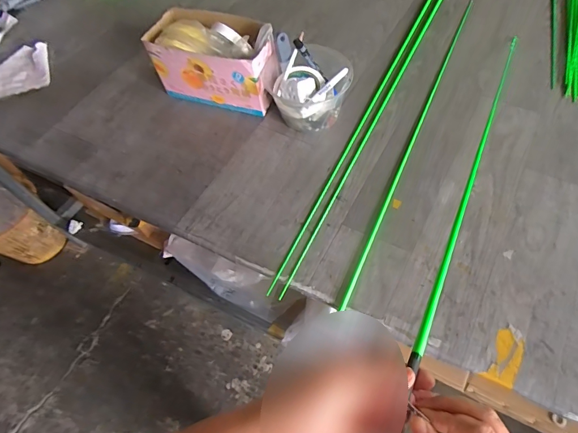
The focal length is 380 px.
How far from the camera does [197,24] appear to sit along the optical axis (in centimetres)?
74.3

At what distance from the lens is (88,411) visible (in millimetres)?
1283

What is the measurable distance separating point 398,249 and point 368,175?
159mm

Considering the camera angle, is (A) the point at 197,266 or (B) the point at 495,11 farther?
(A) the point at 197,266

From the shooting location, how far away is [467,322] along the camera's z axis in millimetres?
520

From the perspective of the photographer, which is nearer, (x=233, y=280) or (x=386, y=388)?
(x=386, y=388)

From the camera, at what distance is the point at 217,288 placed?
124.9 centimetres

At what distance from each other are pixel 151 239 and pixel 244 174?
2.835 ft

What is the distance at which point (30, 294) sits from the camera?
5.117ft

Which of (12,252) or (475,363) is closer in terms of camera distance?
(475,363)

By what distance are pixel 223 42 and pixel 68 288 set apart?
1.27m

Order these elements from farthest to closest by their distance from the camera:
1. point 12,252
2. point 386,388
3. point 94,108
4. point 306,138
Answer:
point 12,252 → point 94,108 → point 306,138 → point 386,388

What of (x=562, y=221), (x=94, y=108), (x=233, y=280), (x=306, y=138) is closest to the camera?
(x=562, y=221)

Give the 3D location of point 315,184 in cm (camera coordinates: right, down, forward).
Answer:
(5.1, -5.5, 67.6)

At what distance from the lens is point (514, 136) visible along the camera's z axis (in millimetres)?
699

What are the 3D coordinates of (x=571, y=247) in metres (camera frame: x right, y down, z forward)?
(0.464, 0.051, 0.565)

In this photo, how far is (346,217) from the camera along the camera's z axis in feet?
2.08

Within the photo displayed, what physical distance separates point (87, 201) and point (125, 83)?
2.514 ft

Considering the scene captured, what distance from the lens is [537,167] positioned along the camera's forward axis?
65.7 centimetres

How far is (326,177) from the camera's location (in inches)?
26.90

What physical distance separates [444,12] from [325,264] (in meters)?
0.72

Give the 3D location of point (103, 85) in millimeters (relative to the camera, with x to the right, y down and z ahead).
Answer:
(-385, -272, 881)

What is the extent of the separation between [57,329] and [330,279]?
1324 millimetres
